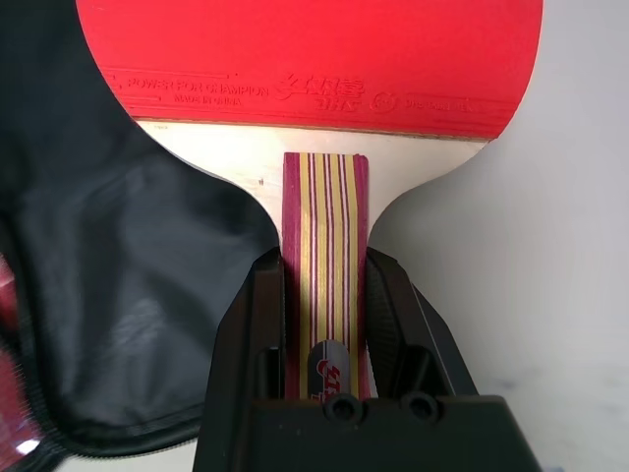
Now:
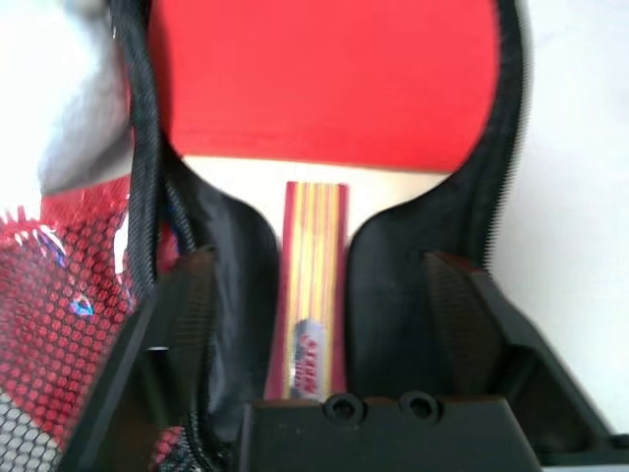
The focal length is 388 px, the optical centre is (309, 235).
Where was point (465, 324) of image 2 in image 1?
on the gripper
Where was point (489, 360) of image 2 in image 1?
on the gripper
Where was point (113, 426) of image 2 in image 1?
on the gripper
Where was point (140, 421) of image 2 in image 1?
on the gripper
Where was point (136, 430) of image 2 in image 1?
on the gripper
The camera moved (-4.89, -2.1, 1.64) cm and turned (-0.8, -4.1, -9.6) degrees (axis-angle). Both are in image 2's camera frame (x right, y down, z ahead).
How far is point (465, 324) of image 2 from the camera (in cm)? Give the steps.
Same point in image 1: it moves with the camera, so can't triangulate
Depth ≈ 10.2 cm
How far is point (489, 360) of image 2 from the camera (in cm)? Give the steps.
Same point in image 1: it moves with the camera, so can't triangulate
Depth ≈ 9.0 cm
